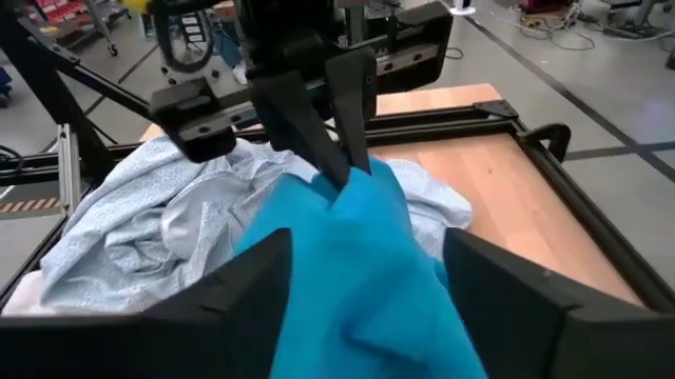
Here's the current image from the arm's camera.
Where do I need to move, side to side and up and down, to be pointing at the garment at pixel [359, 274]?
1. left 0 centimetres, down 3 centimetres
2. left 0 centimetres, up 3 centimetres
Answer: 1. left 0 centimetres, down 3 centimetres
